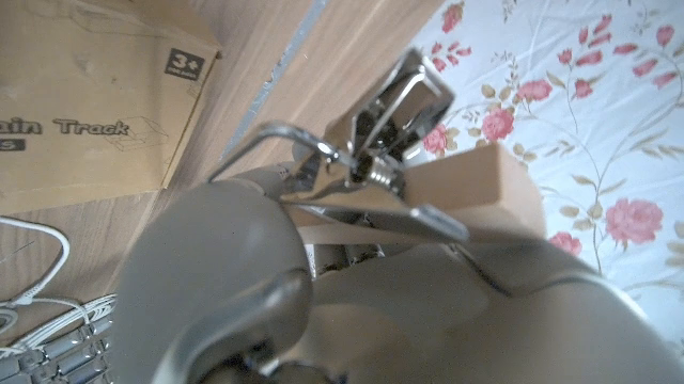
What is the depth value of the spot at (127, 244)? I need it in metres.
About 0.394 m.
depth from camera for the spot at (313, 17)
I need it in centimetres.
27.7 cm, roughly.
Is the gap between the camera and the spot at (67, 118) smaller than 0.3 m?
Yes
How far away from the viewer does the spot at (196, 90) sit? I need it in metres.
That's 0.174 m.
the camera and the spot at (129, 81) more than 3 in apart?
Yes
